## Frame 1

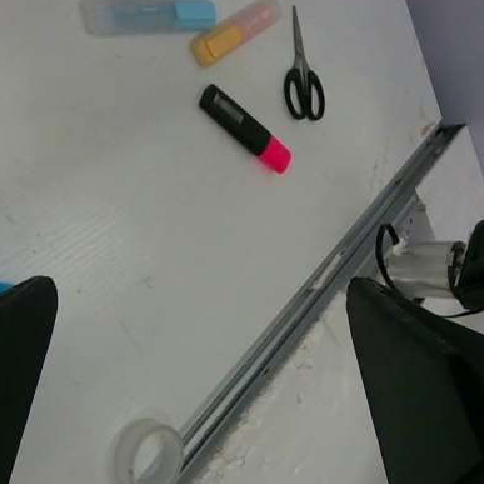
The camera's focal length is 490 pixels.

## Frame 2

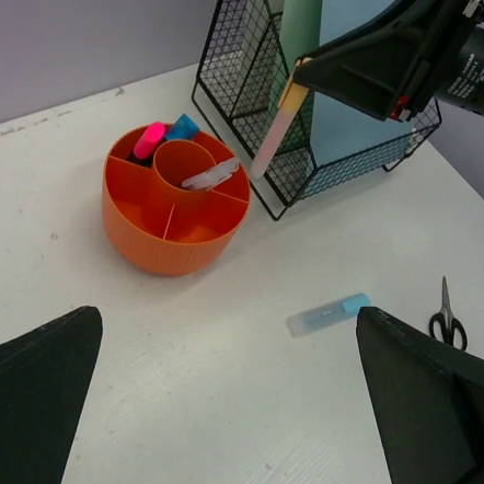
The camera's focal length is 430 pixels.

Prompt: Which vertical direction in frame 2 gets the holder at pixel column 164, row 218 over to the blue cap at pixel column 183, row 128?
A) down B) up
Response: B

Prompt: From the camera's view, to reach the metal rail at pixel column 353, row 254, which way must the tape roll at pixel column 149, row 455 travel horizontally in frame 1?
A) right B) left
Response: A

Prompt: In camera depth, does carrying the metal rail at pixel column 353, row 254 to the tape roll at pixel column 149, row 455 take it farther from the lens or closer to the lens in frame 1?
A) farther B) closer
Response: B

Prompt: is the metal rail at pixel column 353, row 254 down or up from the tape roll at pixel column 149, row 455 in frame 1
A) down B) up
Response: B

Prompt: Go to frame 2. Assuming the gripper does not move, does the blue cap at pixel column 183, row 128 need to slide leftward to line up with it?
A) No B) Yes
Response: A

